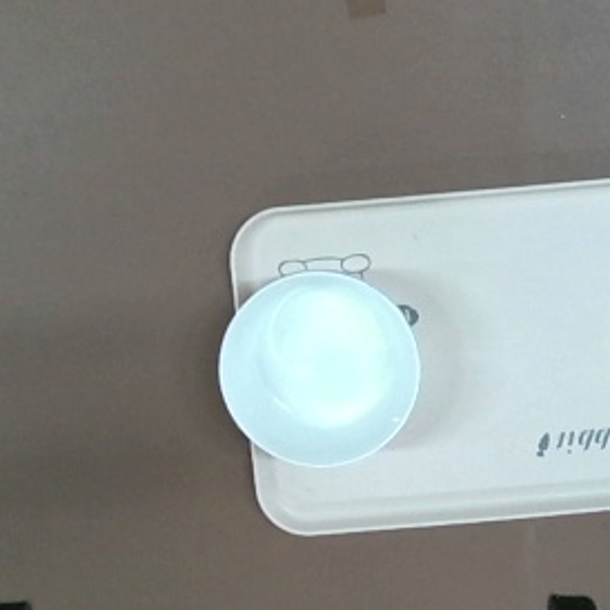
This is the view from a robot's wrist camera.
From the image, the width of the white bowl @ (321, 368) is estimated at 4.7 inches.
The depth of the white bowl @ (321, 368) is 21.7 inches.
